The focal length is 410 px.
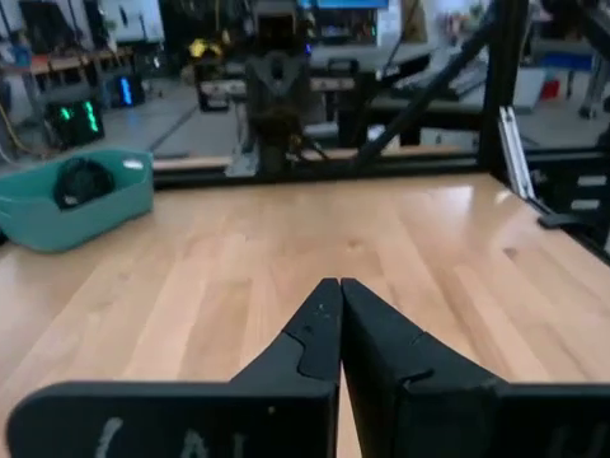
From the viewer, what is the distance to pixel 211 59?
456mm

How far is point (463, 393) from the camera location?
0.041 m

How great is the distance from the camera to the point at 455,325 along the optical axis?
35.5 cm

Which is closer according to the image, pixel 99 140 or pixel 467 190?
pixel 467 190

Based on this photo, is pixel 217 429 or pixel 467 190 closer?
pixel 217 429

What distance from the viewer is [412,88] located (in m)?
0.943

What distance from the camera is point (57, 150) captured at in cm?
418.1

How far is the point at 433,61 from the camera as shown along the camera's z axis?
124.0 cm

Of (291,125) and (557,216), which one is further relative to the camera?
(291,125)

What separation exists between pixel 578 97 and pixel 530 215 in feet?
17.607

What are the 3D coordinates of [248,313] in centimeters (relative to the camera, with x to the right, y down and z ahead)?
(-5.3, 7.9, 38.5)

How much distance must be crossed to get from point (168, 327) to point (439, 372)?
13.76 inches

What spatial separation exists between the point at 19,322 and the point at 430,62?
1.199 metres

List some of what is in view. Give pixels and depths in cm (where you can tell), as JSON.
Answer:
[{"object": "bin", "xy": [23, 213], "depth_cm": 47.3}, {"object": "cables", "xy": [80, 182]}]

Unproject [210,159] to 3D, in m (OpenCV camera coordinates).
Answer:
(-0.188, -0.137, 0.816)

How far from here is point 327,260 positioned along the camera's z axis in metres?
0.464

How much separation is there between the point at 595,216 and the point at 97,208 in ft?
2.620

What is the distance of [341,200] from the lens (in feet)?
2.011
